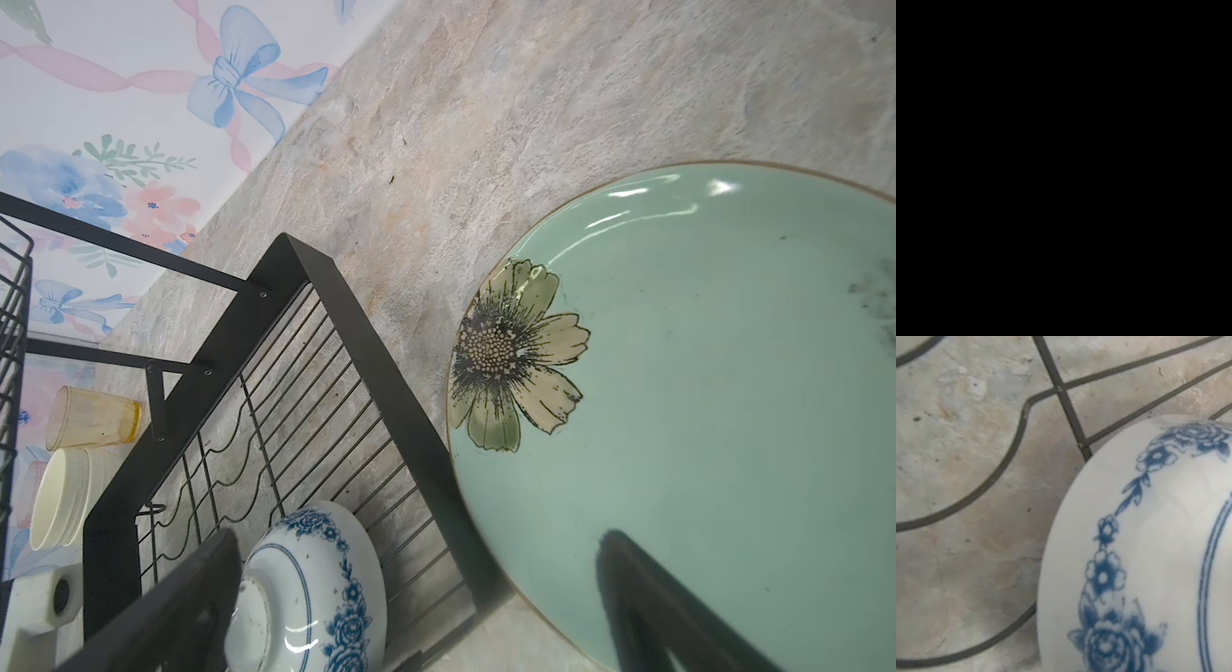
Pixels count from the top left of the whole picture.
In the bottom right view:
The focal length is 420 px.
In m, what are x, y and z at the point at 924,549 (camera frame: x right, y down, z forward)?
(-0.038, 0.012, 0.142)

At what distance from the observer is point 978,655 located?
0.149 metres

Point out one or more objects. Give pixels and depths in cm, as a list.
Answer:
- bowl (1203,602): 9.3 cm

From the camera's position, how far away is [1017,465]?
15.3 centimetres

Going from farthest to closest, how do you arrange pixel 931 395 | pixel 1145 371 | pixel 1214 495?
1. pixel 1145 371
2. pixel 931 395
3. pixel 1214 495

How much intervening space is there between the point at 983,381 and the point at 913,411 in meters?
0.023

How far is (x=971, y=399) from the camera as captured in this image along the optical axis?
0.146 m

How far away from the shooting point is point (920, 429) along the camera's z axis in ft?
0.461

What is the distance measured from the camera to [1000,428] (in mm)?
150

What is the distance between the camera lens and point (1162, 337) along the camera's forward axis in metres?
0.179

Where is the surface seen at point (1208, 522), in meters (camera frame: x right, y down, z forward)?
(0.035, 0.004, 0.097)

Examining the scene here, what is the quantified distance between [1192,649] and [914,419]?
10.1 centimetres

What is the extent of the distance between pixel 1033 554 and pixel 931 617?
33 millimetres

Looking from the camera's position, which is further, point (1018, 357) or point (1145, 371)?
point (1145, 371)

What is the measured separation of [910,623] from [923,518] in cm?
2.8

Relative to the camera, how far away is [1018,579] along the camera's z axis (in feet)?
0.504

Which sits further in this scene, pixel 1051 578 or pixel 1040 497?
pixel 1040 497

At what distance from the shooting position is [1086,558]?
0.110 metres
